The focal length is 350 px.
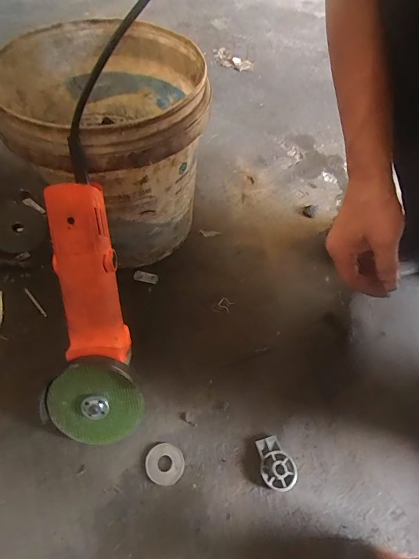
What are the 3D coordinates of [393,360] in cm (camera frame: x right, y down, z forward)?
(25.3, 11.2, 49.0)

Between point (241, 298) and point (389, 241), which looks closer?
point (389, 241)

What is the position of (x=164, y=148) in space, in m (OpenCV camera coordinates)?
(-0.049, -0.142, 0.379)

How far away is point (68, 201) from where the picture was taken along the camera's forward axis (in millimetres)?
343

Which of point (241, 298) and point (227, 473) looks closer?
point (227, 473)

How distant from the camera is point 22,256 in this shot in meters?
0.551

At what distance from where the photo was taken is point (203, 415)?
0.435m

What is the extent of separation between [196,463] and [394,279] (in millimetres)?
302

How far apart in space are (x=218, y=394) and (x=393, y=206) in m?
0.295

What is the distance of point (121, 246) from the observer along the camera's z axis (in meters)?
0.498

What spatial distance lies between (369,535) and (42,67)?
0.683 m

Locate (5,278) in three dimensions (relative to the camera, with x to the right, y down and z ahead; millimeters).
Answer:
(-311, -1, 530)

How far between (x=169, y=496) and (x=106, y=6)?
1309 mm

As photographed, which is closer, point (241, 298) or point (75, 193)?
point (75, 193)

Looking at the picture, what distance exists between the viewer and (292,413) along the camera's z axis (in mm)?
441

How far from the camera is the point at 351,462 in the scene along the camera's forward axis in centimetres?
41.4

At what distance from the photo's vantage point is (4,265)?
1.770 ft

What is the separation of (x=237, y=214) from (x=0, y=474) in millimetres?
505

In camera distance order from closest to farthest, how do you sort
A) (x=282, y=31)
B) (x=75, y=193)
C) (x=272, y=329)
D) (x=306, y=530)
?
(x=75, y=193) < (x=306, y=530) < (x=272, y=329) < (x=282, y=31)

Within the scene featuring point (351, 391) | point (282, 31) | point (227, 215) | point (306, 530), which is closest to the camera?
point (306, 530)

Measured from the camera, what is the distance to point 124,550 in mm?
361

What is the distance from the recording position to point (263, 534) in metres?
0.372

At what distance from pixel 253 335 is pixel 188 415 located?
142 mm
